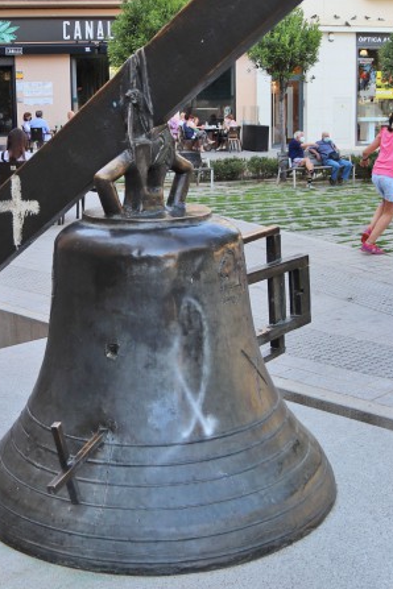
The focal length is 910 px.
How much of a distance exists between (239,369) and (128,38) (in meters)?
22.3

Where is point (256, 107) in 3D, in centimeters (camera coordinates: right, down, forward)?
(200, -625, 3042)

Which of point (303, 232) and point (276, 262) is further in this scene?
point (303, 232)

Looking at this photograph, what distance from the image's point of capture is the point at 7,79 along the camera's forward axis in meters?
29.2

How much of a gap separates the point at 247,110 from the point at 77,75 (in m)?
5.76

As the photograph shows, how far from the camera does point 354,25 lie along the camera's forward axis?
30464mm

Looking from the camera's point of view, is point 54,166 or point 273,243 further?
point 273,243

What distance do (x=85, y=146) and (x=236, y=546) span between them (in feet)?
3.77

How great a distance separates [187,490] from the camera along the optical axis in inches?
95.4

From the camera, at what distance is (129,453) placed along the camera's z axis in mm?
2452

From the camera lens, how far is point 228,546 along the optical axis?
8.03 feet

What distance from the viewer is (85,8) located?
29002 millimetres

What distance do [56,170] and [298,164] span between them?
647 inches

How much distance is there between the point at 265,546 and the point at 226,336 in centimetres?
58

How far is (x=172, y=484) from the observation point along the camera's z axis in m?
2.42

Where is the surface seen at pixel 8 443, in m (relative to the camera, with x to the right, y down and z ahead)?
(-0.58, 0.46, 2.80)

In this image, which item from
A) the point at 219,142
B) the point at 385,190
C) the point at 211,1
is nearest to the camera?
the point at 211,1

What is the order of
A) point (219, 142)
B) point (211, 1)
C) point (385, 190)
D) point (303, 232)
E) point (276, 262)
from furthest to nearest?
point (219, 142) > point (303, 232) > point (385, 190) > point (276, 262) > point (211, 1)

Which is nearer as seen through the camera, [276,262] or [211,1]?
[211,1]

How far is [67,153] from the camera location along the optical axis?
2492mm

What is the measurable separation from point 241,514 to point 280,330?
0.77 meters

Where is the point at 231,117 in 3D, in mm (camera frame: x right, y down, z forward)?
(1144, -5800, 29906)

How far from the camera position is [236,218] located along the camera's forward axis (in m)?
13.0
